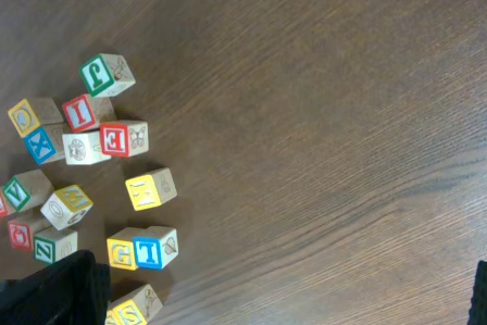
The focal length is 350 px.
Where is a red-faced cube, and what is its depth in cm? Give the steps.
Pixel: (125, 133)
Endpoints: (124, 121), (124, 157)
Size in pixels = 157 - 121 = 36 px
Physical size ≈ 3.3 cm
Depth = focal length · physical size / size in pixels = 350 · 3.3 / 36 = 32.1 cm
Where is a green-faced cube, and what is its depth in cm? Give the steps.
Pixel: (108, 77)
Endpoints: (86, 84), (127, 65)
Size in pixels = √((127 - 86)² + (84 - 65)²) = 45 px
Physical size ≈ 4.1 cm
Depth = focal length · physical size / size in pixels = 350 · 4.1 / 45 = 31.9 cm
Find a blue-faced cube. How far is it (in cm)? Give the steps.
Pixel: (157, 247)
Endpoints: (134, 247), (177, 247)
Size in pixels = 177 - 134 = 43 px
Physical size ≈ 4.1 cm
Depth = focal length · physical size / size in pixels = 350 · 4.1 / 43 = 33.4 cm
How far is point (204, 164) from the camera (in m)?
0.34
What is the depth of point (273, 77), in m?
0.31
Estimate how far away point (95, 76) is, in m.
0.32
